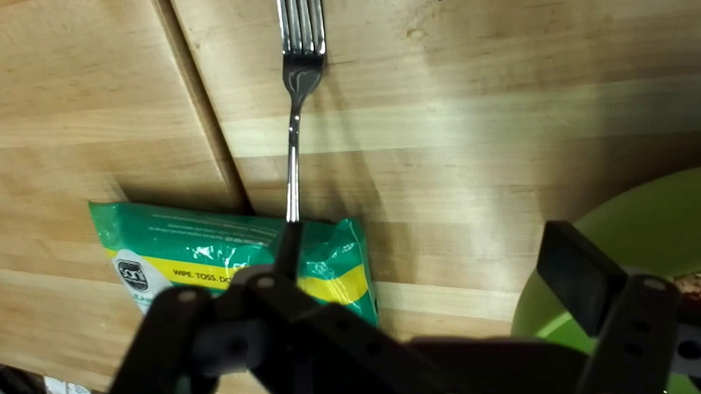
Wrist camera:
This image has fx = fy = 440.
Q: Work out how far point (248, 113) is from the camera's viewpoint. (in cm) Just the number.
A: 28.0
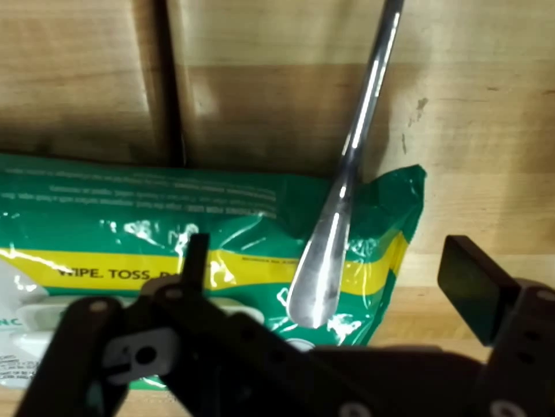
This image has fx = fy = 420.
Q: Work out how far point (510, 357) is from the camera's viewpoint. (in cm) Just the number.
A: 8.8
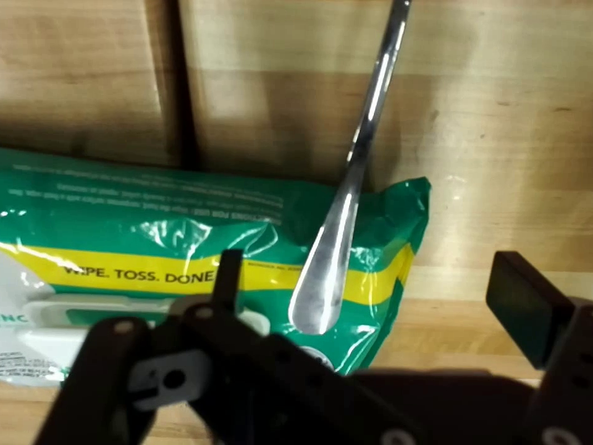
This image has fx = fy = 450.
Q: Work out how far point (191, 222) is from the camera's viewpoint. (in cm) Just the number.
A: 17.3
